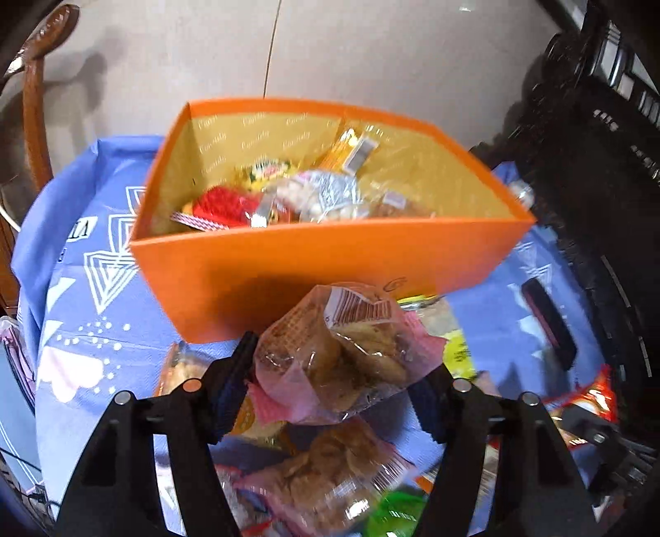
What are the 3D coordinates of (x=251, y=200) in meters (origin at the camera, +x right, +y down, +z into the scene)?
(-0.056, -0.053, 0.179)

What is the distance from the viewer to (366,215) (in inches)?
8.56

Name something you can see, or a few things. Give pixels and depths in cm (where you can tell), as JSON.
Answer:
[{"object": "orange box", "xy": [314, 264], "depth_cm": 13.4}, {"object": "clear pink-edged cookie packet", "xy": [342, 355]}]

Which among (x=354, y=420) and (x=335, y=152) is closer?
(x=354, y=420)

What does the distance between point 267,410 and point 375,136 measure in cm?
33.9

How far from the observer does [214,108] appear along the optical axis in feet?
0.701

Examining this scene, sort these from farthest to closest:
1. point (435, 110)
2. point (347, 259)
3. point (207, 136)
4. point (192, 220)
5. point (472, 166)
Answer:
point (435, 110)
point (472, 166)
point (207, 136)
point (192, 220)
point (347, 259)

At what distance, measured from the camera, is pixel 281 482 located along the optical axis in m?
0.111

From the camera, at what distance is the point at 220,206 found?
0.168m

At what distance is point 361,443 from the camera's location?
14.0 cm

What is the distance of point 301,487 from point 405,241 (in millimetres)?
160

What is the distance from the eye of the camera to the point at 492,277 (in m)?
0.296

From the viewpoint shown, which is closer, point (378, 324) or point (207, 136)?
point (378, 324)

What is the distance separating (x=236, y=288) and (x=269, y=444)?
10.8 cm

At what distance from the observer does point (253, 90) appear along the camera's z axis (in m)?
0.302

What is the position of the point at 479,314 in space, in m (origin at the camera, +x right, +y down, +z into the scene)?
(0.180, 0.049, 0.256)

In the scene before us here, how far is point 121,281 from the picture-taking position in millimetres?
188

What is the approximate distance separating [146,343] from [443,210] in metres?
0.385
